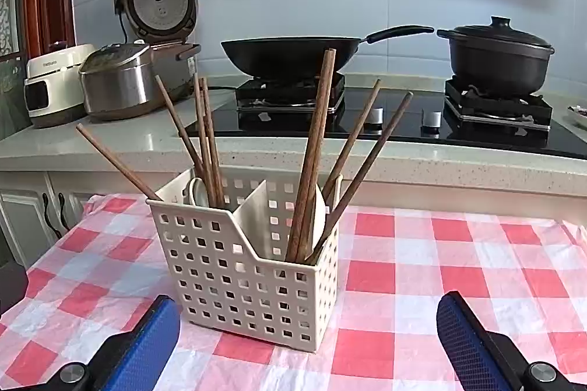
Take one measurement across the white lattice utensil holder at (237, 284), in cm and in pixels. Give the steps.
True size ≈ 15.9 cm
Edges: (234, 332), (248, 168)
Size in the image = √((248 − 234)² + (332 − 168)²) = 165 px
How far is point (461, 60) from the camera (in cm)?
66.0
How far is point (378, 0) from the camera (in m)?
0.900
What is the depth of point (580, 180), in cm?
44.8
